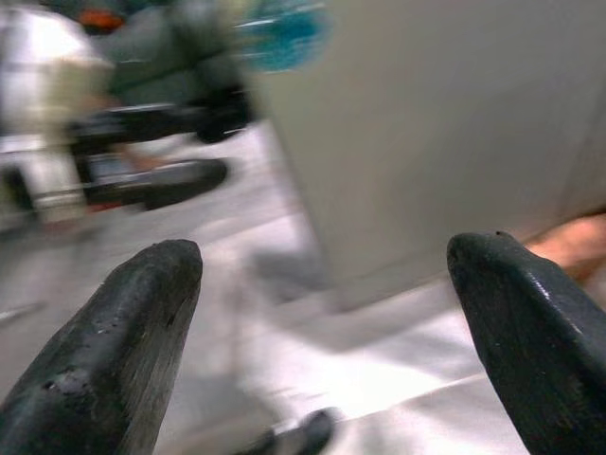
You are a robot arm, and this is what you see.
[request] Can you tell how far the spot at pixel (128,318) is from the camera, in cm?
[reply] 6.4 cm
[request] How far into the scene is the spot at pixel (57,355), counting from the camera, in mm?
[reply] 56 mm
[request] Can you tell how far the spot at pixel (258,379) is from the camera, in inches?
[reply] 34.4 in
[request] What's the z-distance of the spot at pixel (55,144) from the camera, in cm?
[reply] 20.6 cm
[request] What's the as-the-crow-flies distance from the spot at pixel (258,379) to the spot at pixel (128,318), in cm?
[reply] 88.1 cm
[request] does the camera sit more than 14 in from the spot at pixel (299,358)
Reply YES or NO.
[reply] YES
